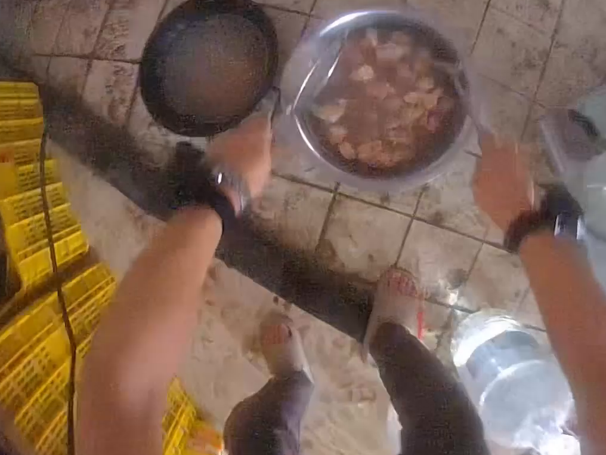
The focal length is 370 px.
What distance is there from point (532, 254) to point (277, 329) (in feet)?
2.36

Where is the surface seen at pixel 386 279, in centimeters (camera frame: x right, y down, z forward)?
(20.9, 13.2, 89.7)

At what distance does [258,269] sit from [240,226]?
0.12 metres

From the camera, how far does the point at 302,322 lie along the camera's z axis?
0.96 m

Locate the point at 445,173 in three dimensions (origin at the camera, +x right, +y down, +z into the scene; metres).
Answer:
(0.342, -0.138, 0.839)

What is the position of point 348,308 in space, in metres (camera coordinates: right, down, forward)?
(0.117, 0.213, 0.948)

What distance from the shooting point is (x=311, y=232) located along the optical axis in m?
0.92

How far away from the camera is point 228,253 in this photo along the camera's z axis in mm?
935

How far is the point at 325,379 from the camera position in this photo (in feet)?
3.24

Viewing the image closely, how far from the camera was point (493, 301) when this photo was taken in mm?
963

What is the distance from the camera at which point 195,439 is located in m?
0.98

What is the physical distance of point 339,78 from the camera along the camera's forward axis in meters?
0.77

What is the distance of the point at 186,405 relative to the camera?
39.40 inches

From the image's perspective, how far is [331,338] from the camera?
95.9 cm
